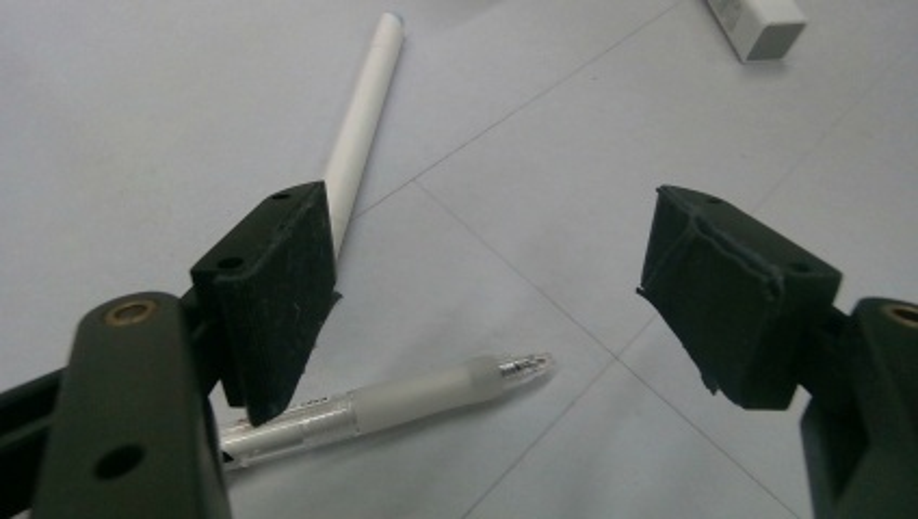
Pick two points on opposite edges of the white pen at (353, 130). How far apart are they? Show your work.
Real size ≈ 1.3 cm
Opposite edges: (340, 127), (373, 137)
Apparent size = √((373 − 340)² + (137 − 127)²) = 34 px
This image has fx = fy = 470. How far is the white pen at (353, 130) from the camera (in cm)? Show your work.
Depth = focal length × real size ÷ apparent size = 470 × 1.3 ÷ 34 = 18.0 cm
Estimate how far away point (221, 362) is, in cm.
7.7
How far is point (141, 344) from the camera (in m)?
0.064
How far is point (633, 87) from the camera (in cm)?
19.8
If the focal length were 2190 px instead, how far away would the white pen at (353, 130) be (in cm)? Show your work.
Depth = focal length × real size ÷ apparent size = 2190 × 1.3 ÷ 34 = 83.7 cm
